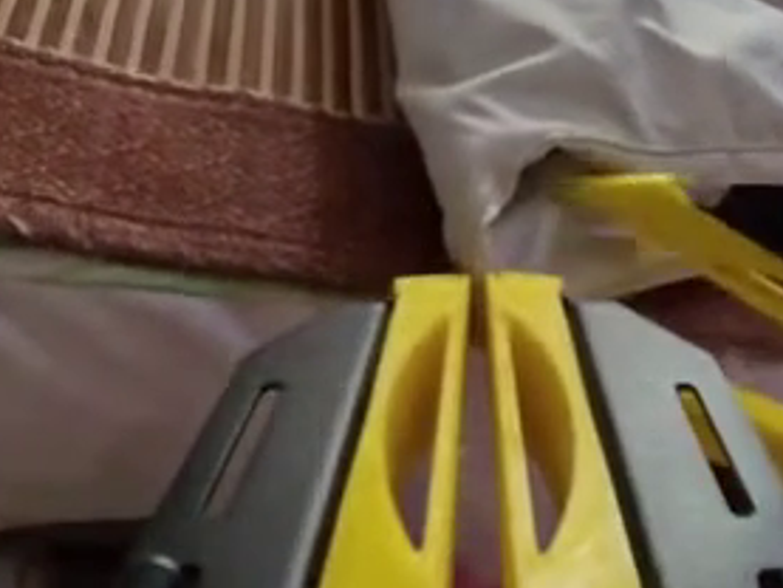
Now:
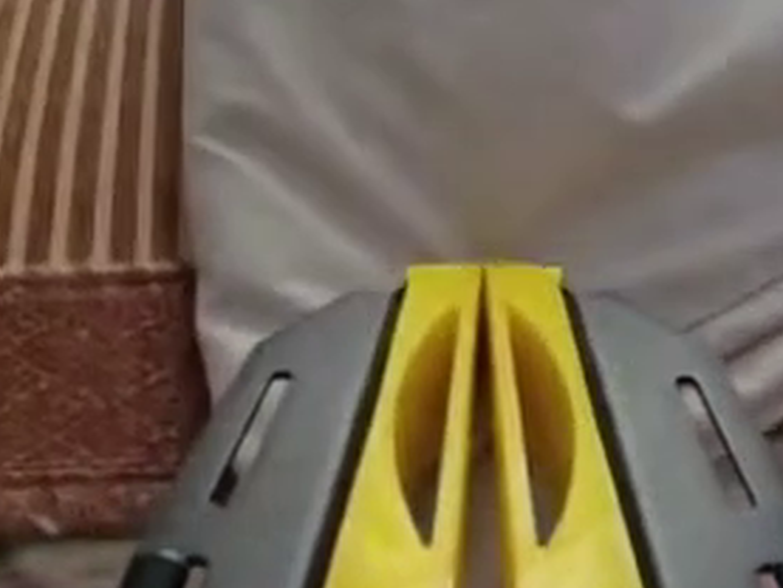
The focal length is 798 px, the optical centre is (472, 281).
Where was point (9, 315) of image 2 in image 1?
[21, 75]
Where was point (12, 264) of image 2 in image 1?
[29, 41]
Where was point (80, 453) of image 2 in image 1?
[57, 183]
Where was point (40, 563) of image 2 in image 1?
out of view
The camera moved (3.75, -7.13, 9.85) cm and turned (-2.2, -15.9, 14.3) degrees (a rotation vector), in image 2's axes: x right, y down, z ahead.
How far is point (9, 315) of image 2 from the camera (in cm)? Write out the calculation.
Match in image 1: (21, 75)
Lens distortion: too large to triangulate
Estimated depth ≈ 24.3 cm
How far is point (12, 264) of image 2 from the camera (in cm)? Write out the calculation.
Match in image 1: (29, 41)
Lens distortion: too large to triangulate
Estimated depth ≈ 25.6 cm
